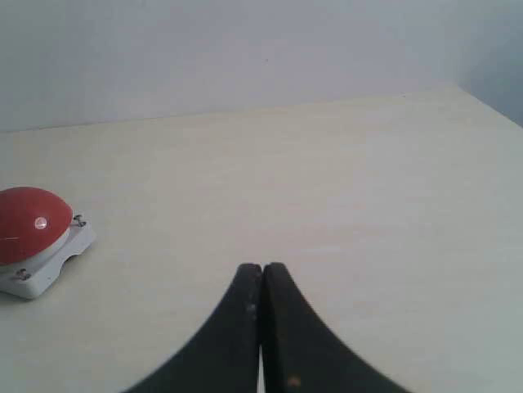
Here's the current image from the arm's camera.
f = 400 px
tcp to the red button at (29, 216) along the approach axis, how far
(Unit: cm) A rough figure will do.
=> 21
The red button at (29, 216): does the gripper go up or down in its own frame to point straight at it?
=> down
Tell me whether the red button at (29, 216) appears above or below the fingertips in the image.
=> above
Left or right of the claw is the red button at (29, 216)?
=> left
